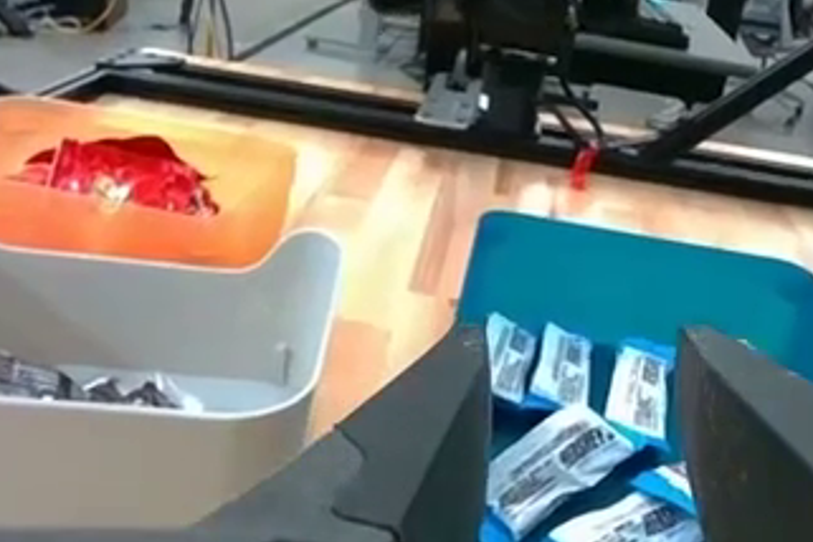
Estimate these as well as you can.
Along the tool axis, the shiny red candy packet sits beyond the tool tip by 32.1 centimeters.
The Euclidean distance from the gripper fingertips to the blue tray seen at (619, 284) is 35.4 centimeters.
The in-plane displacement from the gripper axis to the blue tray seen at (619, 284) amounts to 4.9 centimeters to the right and 13.8 centimeters down.
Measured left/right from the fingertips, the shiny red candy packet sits 21.4 centimeters to the left.
